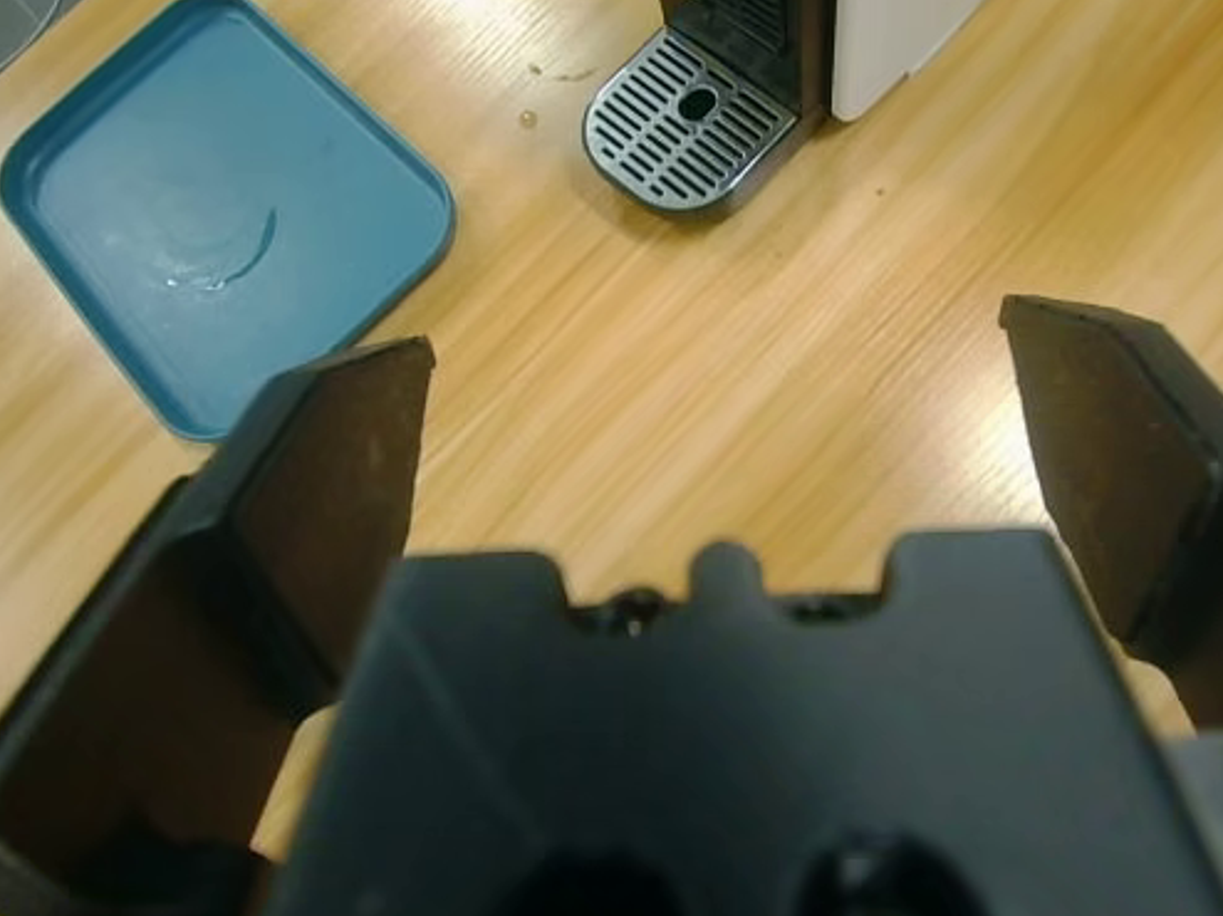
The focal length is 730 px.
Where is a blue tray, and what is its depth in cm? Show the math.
Location: (211, 196)
Endpoints: (88, 323), (351, 93)
Apparent size = sqrt((351 - 88)^2 + (323 - 93)^2) = 349 px
Physical size: about 17.3 cm
Depth = focal length * physical size / apparent size = 730 * 17.3 / 349 = 36.2 cm
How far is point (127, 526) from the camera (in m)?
0.34
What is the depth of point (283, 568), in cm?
8.2
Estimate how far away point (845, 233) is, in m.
0.34
